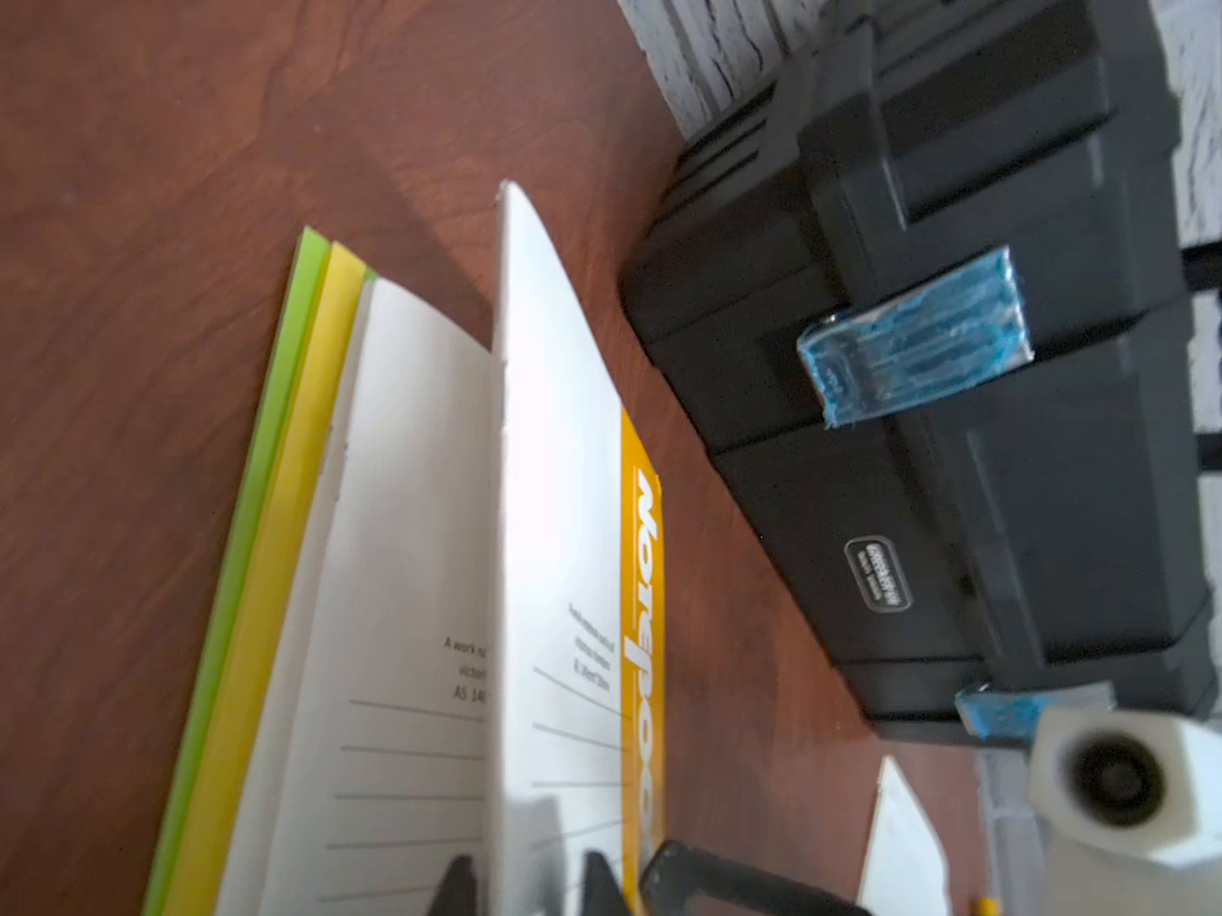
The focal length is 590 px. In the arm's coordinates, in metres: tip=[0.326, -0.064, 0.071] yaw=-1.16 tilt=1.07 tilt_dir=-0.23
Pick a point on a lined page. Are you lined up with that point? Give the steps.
Lined page: pixel (385, 777)
Going straight down, the gripper lands at: (522, 872)
Gap right in the image ~ -0.001 m
Gap up in the image ~ 0.012 m
Image right, in the arm's axes = (cos(yaw), sin(yaw)) = (cos(-1.16), sin(-1.16)) = (0.399, -0.917)
Image up, in the arm's axes = (-sin(yaw), cos(yaw)) = (0.917, 0.399)
Move = gap right * image right + gap up * image up = -0.001 * (0.399, -0.917) + 0.012 * (0.917, 0.399) = (0.011, 0.006) m
New position = tip + move = (0.326, -0.064) + (0.011, 0.006) = (0.337, -0.058) m
Distance to move = sqrt(0.011**2 + 0.006**2) = 0.013 m
Lined up (within 0.02 m)? 0.013 < 0.02, so yes
